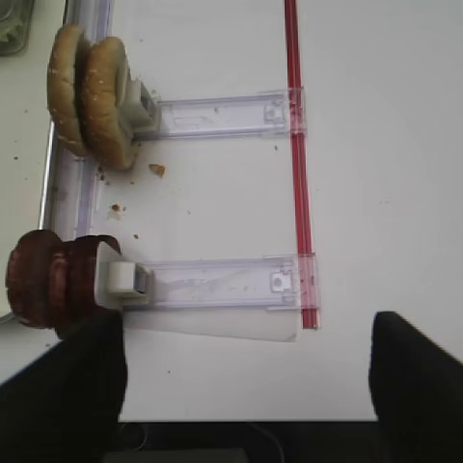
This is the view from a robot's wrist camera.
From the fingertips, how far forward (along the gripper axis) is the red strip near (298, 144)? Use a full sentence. Along the tool axis, the red strip near (298, 144) sits beyond the tool tip by 25.8 cm.
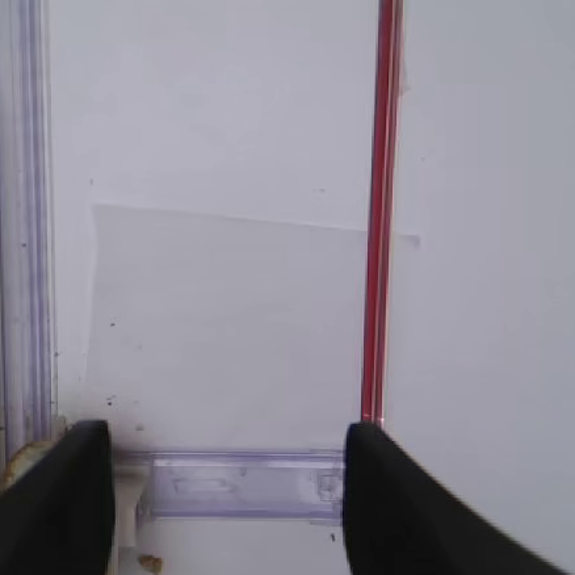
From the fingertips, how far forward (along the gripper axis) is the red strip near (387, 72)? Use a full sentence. Along the tool axis, the red strip near (387, 72) sits beyond the tool tip by 21.5 cm.
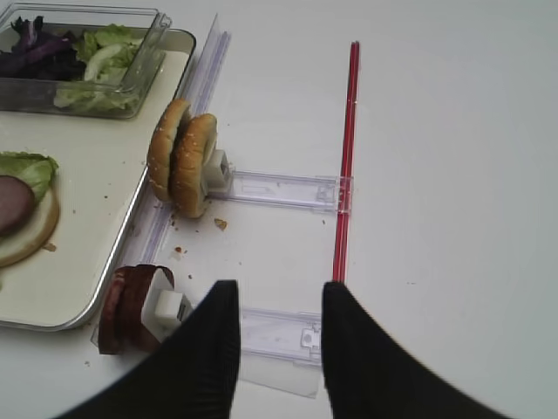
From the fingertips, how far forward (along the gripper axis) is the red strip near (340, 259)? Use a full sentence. Along the tool axis, the red strip near (340, 259) sits beyond the tool tip by 22.0 cm.
